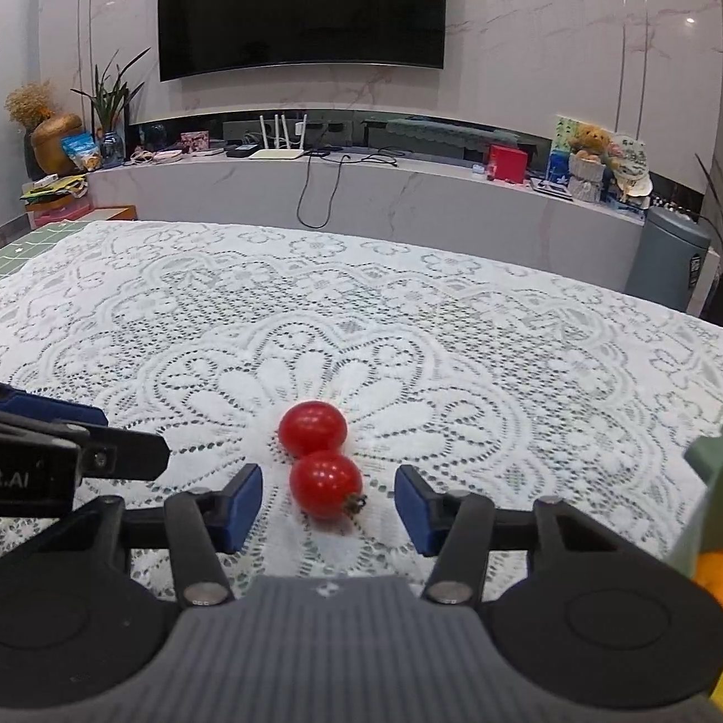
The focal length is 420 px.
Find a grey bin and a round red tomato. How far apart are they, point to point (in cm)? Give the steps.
Grey bin: pixel (667, 265), depth ≈ 95.3 cm
Round red tomato: pixel (312, 425), depth ≈ 19.3 cm
Offset across the image ≈ 113.5 cm
Depth offset = 95.3 - 19.3 = 76.0 cm
Distance = sqrt(offset across the image^2 + depth offset^2) = sqrt(113.5^2 + 76.0^2) = 136.6 cm
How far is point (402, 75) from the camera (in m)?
1.28
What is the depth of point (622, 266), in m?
1.20
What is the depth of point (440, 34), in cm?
106.7
